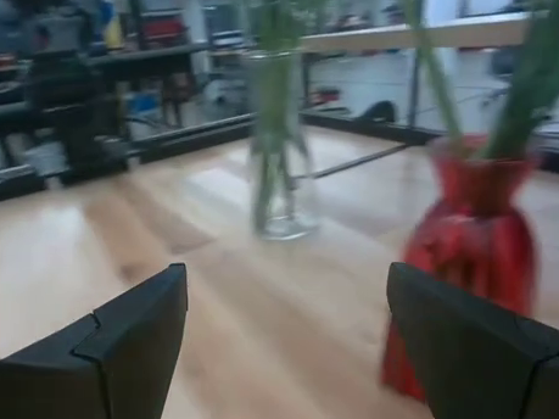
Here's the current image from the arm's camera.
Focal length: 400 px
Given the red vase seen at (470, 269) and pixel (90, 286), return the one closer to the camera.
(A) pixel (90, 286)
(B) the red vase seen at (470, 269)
(B)

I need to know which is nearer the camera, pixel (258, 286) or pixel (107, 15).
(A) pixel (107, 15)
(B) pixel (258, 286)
(B)

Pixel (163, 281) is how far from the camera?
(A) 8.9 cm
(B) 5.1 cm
(A)

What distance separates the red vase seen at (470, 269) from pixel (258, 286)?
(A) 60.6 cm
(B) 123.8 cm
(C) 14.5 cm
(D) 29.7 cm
(C)

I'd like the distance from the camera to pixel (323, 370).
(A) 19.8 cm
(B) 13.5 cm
(A)

